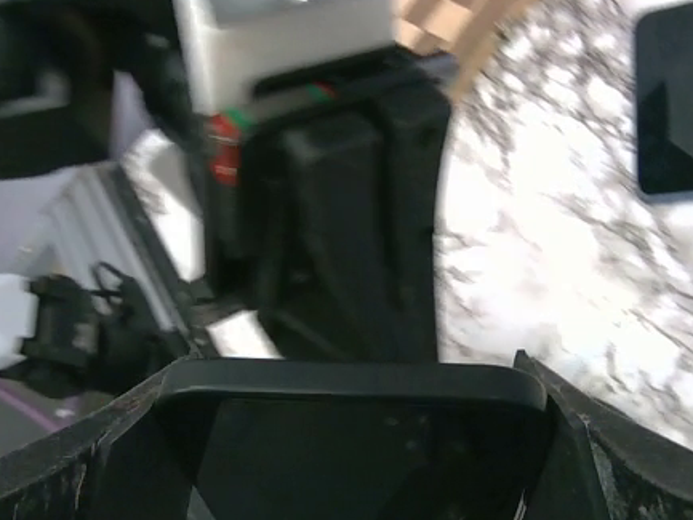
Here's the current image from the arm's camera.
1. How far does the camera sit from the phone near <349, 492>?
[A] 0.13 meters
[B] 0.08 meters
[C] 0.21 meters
A
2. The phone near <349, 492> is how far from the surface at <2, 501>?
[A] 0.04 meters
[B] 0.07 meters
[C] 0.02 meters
B
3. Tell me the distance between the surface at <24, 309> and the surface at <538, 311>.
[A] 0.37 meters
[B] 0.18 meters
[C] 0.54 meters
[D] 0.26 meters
A
